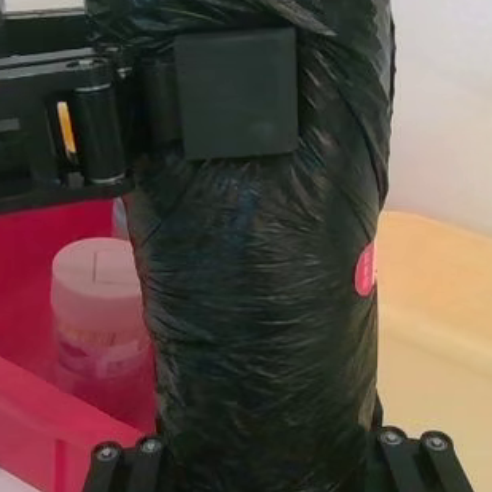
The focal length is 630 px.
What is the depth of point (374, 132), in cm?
11.3
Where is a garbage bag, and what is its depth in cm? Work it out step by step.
Location: (253, 249)
Endpoints: (129, 197), (385, 194)
Span in the image = √((385 - 129)² + (197 - 194)²) = 256 px
Physical span ≈ 5.0 cm
Depth = focal length · physical span / span in the image = 630 · 5.0 / 256 = 12.3 cm
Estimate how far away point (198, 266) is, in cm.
11.7
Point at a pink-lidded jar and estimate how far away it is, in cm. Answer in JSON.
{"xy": [104, 347], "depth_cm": 28.8}
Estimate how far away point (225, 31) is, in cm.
9.8
